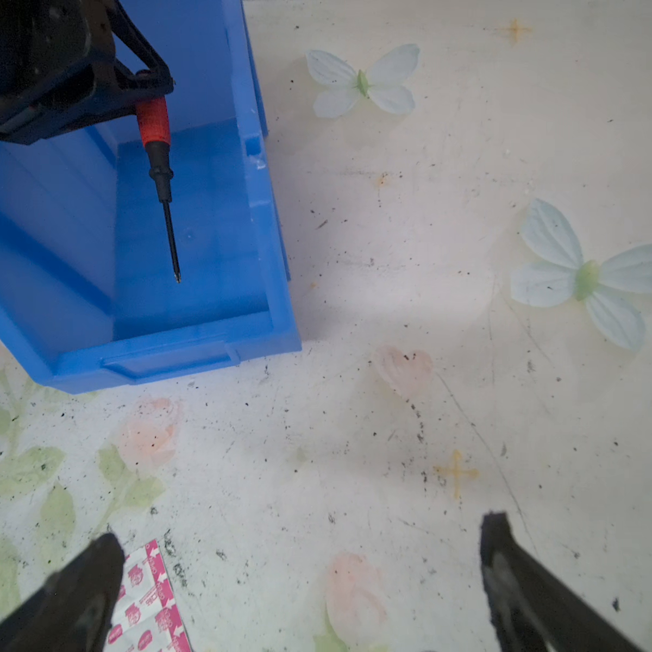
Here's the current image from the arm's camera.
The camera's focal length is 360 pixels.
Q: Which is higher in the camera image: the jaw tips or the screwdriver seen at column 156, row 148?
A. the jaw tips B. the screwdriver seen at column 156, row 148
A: B
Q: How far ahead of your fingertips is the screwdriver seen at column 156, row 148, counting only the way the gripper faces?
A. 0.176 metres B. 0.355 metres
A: A
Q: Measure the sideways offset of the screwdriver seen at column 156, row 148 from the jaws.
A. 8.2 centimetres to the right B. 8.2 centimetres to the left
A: B
